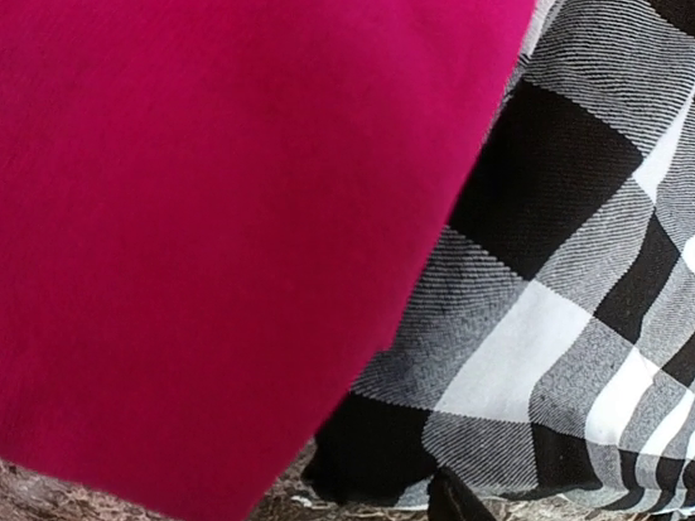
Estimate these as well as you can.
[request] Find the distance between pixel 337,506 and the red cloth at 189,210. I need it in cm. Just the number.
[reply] 12.7
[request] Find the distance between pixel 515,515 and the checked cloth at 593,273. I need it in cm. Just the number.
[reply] 13.0
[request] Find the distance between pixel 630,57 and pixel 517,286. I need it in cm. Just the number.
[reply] 6.1
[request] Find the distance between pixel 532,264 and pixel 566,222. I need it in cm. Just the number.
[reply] 1.3
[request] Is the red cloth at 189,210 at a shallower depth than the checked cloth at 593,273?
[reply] yes
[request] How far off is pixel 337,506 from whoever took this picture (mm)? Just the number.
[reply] 130
